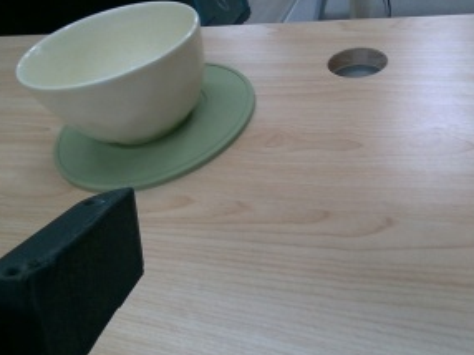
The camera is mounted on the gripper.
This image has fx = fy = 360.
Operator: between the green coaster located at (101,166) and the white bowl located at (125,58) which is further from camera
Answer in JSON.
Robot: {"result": "white bowl"}
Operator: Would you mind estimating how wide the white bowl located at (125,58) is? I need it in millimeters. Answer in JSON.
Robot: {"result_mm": 101}
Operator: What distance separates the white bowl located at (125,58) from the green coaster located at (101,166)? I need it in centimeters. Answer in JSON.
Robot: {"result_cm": 10}
